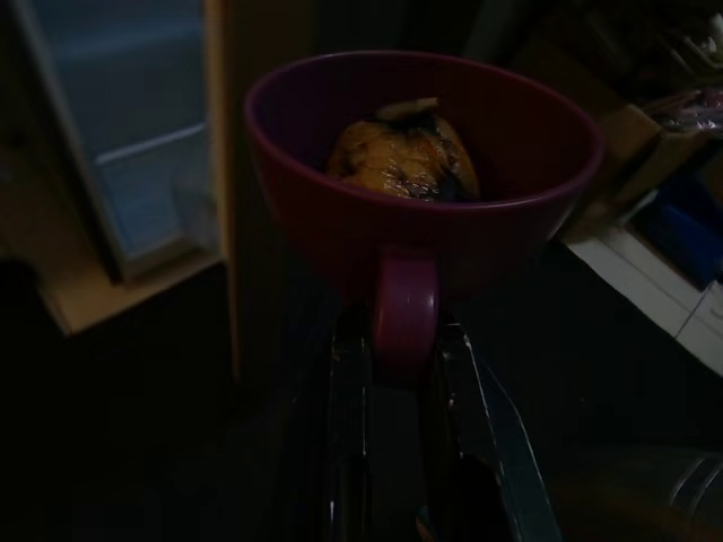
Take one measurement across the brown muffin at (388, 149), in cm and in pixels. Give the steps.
Physical size ~ 4.4 cm
Edge pixels: (333, 149), (465, 149)
Size in pixels = 465 - 333 = 132 px
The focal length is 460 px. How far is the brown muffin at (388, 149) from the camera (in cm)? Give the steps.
Distance from the camera = focal length * physical size / size in pixels = 460 * 4.4 / 132 = 15.3 cm
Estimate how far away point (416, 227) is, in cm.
9.0
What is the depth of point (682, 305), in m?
1.19
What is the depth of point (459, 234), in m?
0.09
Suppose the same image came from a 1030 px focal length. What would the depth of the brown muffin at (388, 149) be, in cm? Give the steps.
Distance from the camera = focal length * physical size / size in pixels = 1030 * 4.4 / 132 = 34.3 cm
